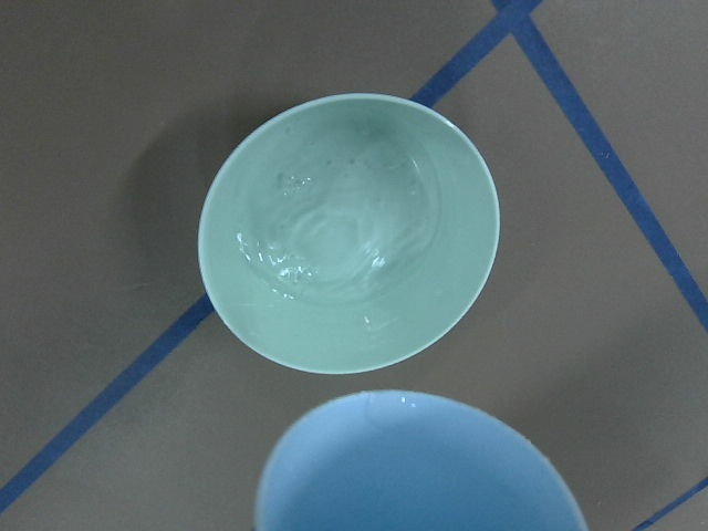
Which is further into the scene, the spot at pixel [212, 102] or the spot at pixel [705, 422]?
The spot at pixel [705, 422]
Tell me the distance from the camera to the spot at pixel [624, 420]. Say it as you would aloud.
Thirty-five centimetres
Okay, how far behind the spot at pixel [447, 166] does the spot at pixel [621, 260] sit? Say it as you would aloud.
Seven centimetres
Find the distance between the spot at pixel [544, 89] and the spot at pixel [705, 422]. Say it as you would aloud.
Twenty-eight centimetres
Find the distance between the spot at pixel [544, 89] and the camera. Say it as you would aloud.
Twenty-three centimetres
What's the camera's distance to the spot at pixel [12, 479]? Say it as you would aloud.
Twenty-seven centimetres
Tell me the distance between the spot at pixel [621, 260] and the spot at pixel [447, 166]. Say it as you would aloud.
Fourteen centimetres
